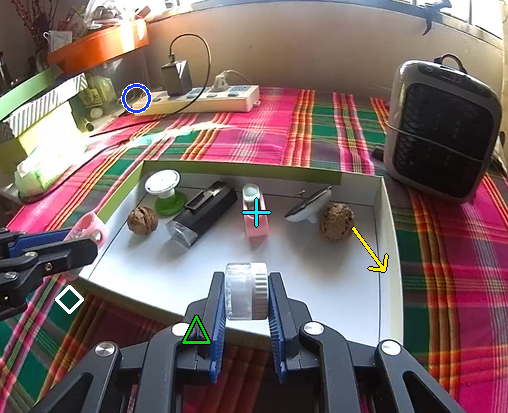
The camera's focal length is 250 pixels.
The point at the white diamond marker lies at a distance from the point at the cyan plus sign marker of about 0.188m.
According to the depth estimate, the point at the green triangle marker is 0.079m from the camera.
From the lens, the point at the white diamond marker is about 0.174m away.
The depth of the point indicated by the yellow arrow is 0.163m.
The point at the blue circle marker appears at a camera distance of 0.573m.
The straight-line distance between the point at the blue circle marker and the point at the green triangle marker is 0.658m.
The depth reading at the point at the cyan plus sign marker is 0.206m.
